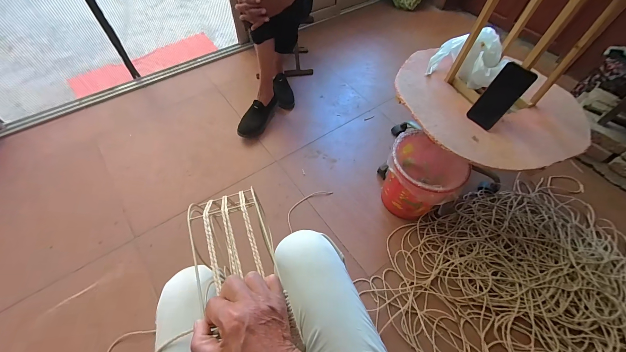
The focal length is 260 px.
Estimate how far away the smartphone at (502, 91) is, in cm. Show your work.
Edges: (525, 68), (475, 123)
Actual span across the line of sight ≈ 18.9 cm
Apparent span = √((525 − 475)² + (123 − 68)²) = 74 px
Distance from the camera = focal length × actual span ÷ apparent span = 260 × 18.9 ÷ 74 = 66.4 cm
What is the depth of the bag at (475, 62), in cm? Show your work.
Edges: (425, 74), (502, 47)
Actual span across the line of sight ≈ 24.6 cm
Apparent span = √((502 − 425)² + (74 − 47)²) = 82 px
Distance from the camera = focal length × actual span ÷ apparent span = 260 × 24.6 ÷ 82 = 78.0 cm
